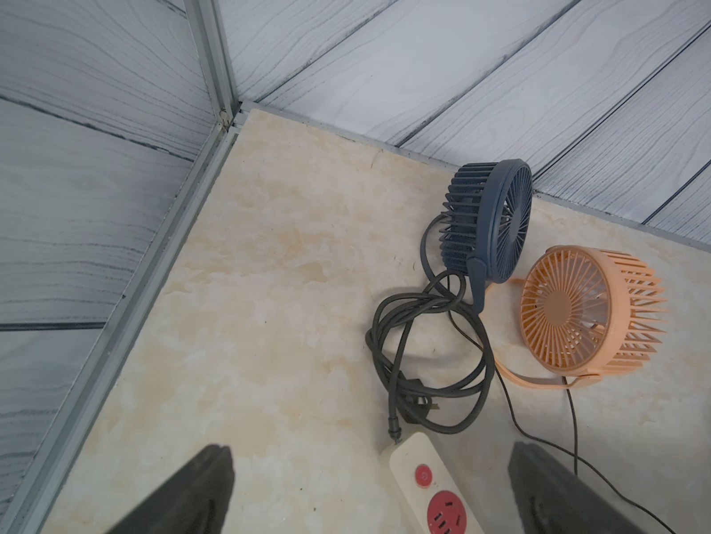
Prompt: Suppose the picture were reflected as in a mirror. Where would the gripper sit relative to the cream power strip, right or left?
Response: right

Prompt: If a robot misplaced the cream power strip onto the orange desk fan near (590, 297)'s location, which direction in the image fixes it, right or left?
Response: left

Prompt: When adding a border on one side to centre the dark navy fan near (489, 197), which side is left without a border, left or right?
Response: left

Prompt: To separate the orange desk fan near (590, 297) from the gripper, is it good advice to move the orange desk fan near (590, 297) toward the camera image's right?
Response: yes

